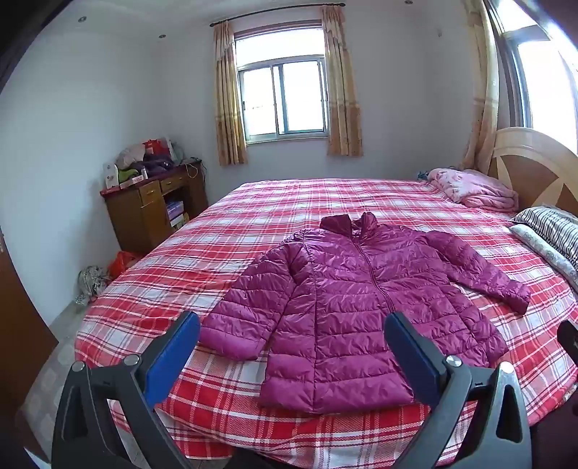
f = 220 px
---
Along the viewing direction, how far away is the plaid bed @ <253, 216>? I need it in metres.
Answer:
0.93 m
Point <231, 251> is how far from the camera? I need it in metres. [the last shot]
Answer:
0.68 m
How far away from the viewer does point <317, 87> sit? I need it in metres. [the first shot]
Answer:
1.91 m
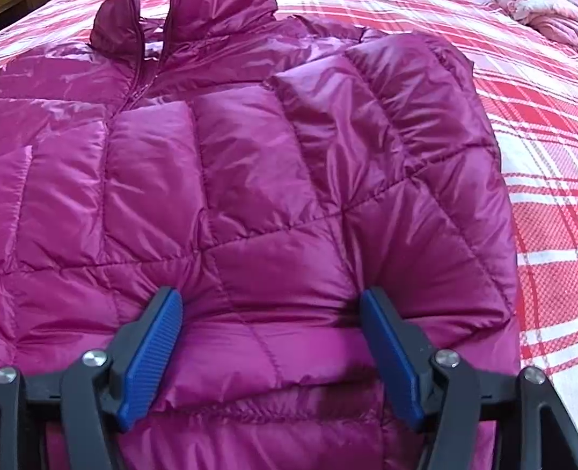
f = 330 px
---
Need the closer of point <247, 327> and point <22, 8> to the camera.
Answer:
Point <247, 327>
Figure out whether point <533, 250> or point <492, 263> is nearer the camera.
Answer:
Point <492, 263>
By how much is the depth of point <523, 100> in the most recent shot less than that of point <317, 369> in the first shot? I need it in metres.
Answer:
0.07 m
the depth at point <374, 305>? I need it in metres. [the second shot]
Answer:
0.10 m
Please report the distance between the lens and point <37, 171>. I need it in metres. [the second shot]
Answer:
0.12 m
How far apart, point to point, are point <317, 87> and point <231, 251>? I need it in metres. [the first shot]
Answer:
2.17 m
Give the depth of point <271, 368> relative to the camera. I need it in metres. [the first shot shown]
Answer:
0.30 m
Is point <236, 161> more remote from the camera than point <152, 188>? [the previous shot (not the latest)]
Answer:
Yes
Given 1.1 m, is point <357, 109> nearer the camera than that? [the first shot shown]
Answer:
No
